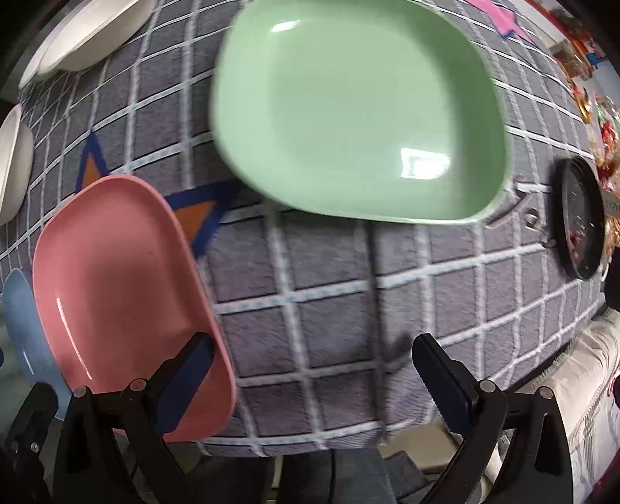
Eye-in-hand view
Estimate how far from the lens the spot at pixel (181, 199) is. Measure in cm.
11.7
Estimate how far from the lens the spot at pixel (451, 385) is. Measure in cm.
6.2
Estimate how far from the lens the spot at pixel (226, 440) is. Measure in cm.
11.9
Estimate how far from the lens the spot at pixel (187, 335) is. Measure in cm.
11.5
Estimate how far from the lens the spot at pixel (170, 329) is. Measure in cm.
11.5
